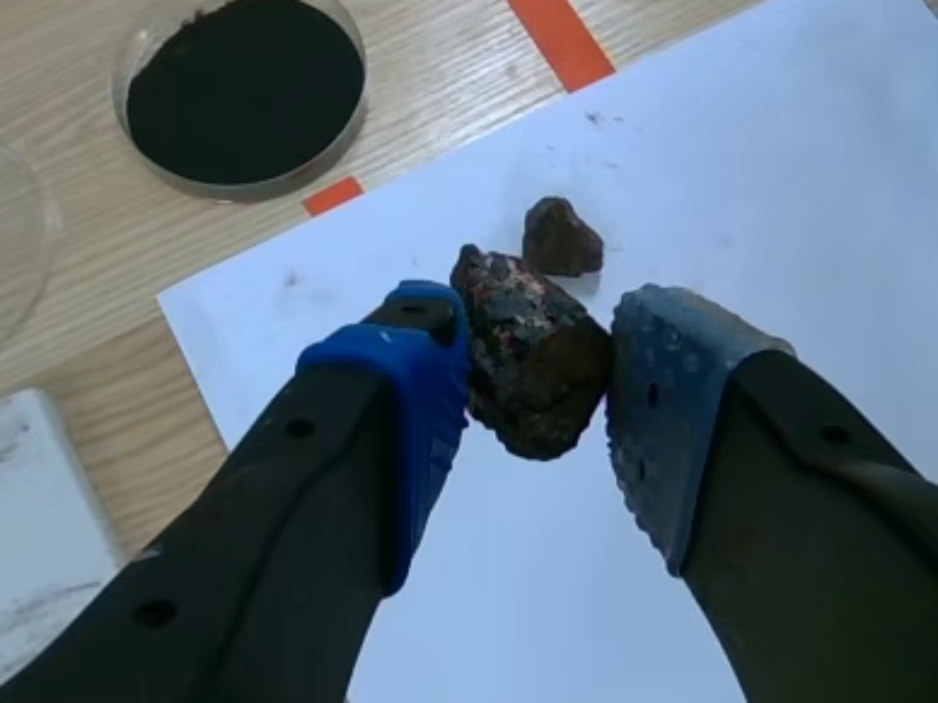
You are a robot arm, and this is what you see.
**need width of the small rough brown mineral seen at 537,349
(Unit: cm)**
1.9 centimeters

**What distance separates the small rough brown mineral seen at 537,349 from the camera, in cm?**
13.1 centimeters

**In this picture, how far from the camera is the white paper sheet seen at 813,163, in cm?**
32.7 centimeters

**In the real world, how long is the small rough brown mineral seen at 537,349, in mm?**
28 millimeters

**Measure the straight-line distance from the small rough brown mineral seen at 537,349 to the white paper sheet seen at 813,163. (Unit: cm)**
23.4 centimeters

